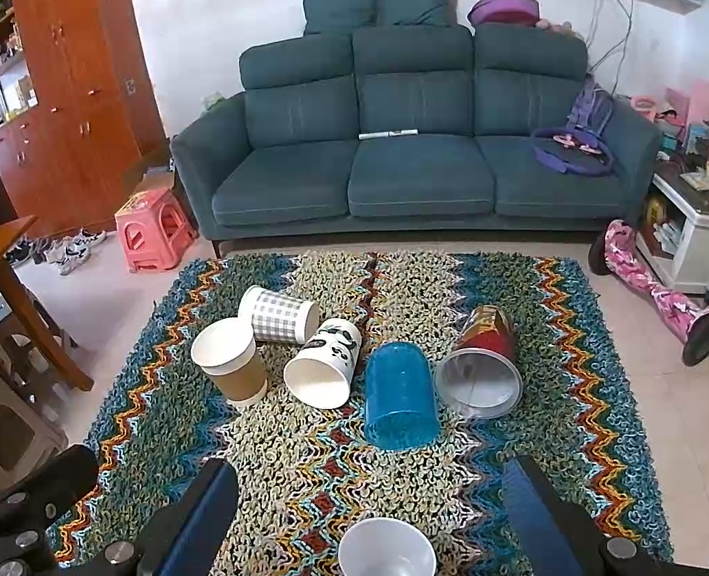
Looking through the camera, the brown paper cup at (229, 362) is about 41 cm away.
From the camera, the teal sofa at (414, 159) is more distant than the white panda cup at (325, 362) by 133 cm.
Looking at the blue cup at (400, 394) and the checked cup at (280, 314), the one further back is the checked cup.
